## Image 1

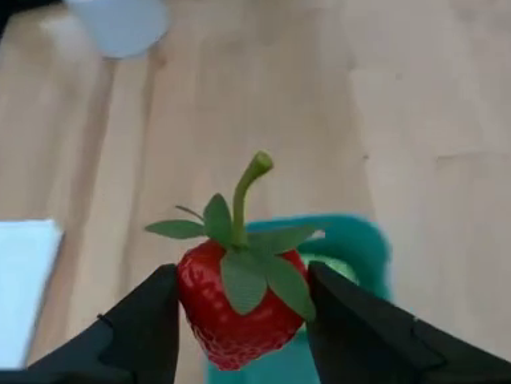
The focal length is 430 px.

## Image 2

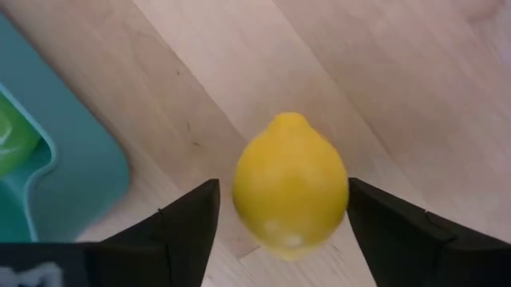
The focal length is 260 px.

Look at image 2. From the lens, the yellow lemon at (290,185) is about 3 inches away.
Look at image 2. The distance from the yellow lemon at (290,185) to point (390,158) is 2 inches.
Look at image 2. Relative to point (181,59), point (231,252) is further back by 1 inch.
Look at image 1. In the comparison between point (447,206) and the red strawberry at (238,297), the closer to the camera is the red strawberry at (238,297).
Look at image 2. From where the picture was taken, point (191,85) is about 5 inches away.
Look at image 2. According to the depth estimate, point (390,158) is 4 inches from the camera.
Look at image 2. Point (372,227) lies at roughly 3 inches from the camera.
